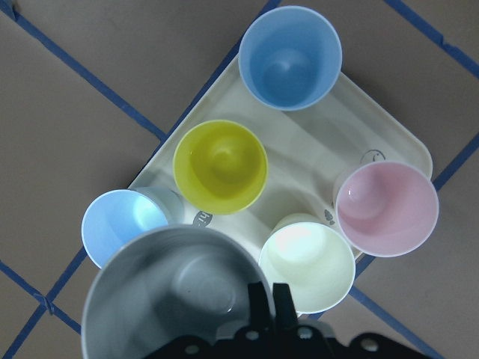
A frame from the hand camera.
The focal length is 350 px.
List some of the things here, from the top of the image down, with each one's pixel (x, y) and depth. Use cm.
1. light blue cup: [290, 57], 31.3 cm
2. white tray: [307, 149], 34.3 cm
3. yellow cup: [220, 167], 34.8 cm
4. pink cup: [386, 209], 32.6 cm
5. light blue cup: [115, 218], 33.3 cm
6. white cup: [317, 265], 33.8 cm

